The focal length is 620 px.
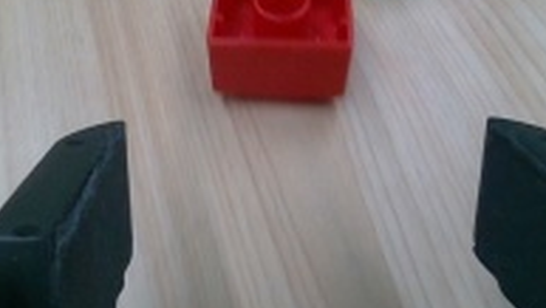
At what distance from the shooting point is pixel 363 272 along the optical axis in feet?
0.425

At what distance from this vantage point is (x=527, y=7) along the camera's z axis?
168mm

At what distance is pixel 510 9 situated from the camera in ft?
0.548

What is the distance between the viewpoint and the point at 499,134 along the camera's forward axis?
0.303 ft

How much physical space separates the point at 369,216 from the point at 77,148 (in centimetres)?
7.0

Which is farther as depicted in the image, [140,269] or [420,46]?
[420,46]

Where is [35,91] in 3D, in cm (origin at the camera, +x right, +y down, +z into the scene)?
(-6.0, -1.6, 15.3)

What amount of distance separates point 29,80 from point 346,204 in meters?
0.085

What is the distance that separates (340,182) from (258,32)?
39 millimetres

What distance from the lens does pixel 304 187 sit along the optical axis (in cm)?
13.9

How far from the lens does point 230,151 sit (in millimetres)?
144

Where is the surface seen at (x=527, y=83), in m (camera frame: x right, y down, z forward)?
(0.063, -0.018, 0.154)

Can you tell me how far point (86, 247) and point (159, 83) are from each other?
0.275 ft

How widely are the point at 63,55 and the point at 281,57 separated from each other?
0.202ft

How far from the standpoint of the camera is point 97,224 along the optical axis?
8.0 cm

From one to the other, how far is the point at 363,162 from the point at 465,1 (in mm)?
60

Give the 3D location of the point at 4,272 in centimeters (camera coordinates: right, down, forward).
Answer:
(-2.9, 1.3, 6.6)

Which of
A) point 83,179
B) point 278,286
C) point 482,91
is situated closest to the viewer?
point 83,179

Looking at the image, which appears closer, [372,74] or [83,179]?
[83,179]

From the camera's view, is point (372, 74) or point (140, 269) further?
point (372, 74)

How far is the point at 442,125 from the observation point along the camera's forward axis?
148 mm

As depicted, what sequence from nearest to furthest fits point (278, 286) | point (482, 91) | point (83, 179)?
1. point (83, 179)
2. point (278, 286)
3. point (482, 91)

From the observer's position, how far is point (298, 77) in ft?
0.464
